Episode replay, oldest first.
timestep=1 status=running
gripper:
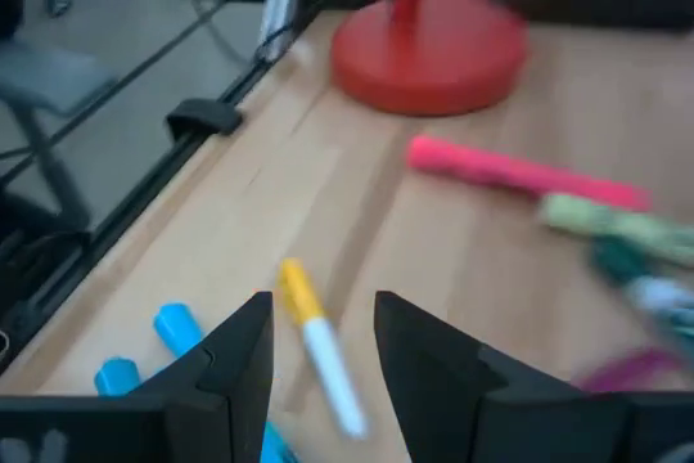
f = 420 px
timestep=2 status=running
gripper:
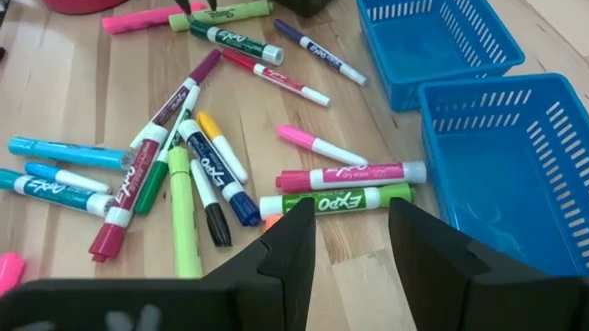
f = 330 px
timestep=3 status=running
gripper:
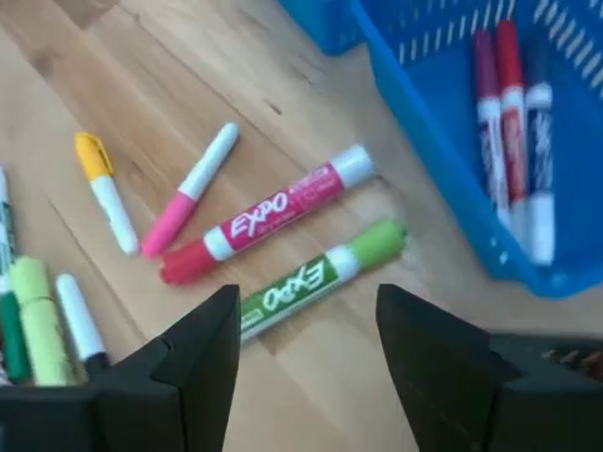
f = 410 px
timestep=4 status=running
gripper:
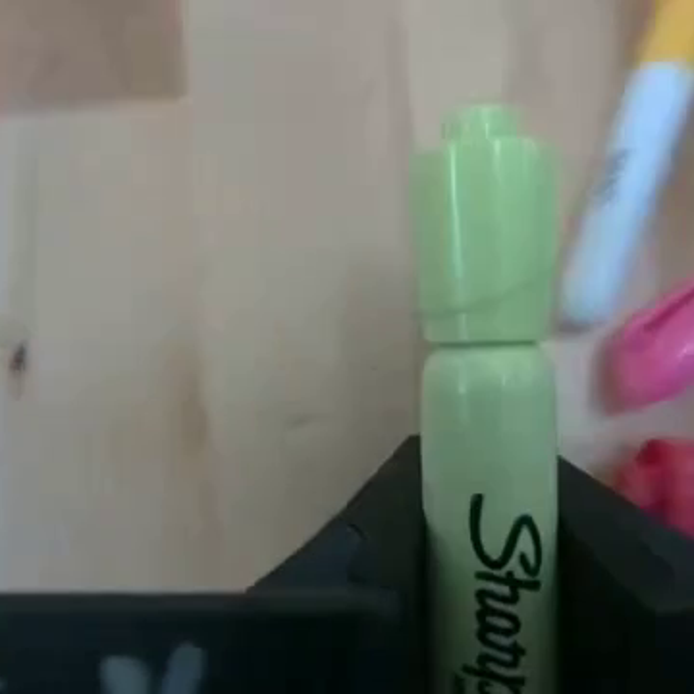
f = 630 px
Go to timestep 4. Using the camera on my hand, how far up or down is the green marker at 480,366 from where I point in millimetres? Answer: 28 mm up relative to the gripper axis.
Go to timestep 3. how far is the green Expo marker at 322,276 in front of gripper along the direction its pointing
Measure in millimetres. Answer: 73 mm more.
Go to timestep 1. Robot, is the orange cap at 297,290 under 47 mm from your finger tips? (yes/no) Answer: No.
